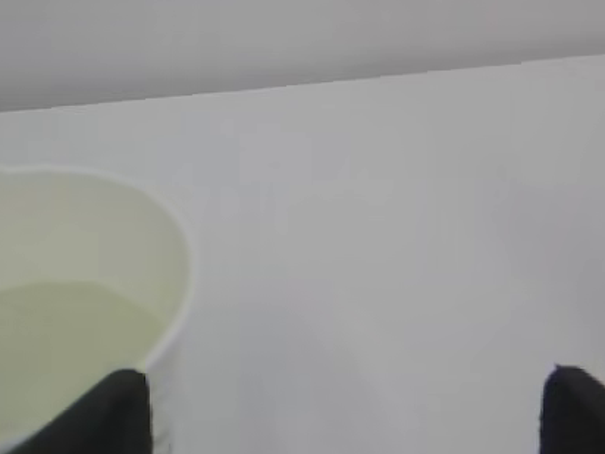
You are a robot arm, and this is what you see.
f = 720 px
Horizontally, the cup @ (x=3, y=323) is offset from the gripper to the left.
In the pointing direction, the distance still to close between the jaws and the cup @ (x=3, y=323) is 3 inches.
